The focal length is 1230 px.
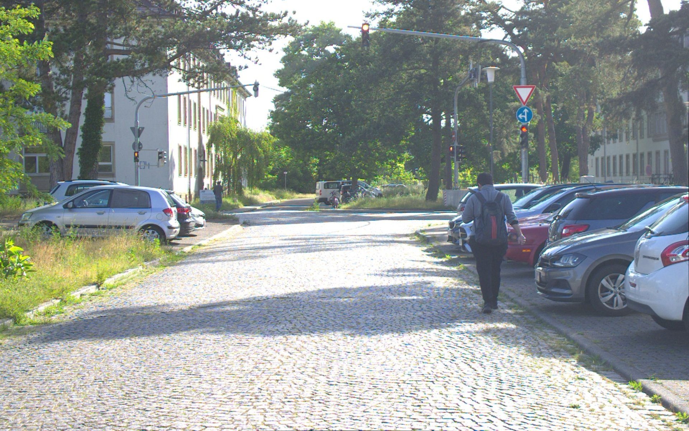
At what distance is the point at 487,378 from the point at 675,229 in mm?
3070

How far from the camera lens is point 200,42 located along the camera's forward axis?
47.1 metres

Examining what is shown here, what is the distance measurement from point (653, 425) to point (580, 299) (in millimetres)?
6120

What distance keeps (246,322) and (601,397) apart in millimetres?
5271

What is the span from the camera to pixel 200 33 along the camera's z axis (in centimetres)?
4565

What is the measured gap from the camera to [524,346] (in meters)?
11.9

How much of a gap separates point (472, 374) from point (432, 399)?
118cm

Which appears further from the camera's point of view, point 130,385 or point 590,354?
point 590,354

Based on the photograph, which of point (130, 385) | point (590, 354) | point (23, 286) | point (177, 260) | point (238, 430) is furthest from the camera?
point (177, 260)

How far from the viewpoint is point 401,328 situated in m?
13.0

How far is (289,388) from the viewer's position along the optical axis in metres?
9.21

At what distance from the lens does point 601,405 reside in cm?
894

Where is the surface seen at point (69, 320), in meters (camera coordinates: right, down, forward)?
(-3.19, 1.27, 14.36)

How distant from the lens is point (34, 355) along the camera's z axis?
1144cm

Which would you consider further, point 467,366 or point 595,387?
point 467,366

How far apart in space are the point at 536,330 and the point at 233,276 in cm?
795

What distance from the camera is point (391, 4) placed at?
234ft

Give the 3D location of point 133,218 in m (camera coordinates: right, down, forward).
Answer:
(-4.90, 0.16, 28.90)

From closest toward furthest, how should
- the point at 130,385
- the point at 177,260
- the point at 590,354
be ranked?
the point at 130,385, the point at 590,354, the point at 177,260

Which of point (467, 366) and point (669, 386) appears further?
point (467, 366)

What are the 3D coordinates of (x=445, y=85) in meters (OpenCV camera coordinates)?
(6.25, -7.53, 74.33)

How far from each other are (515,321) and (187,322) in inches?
148

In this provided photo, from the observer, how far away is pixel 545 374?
33.1 feet
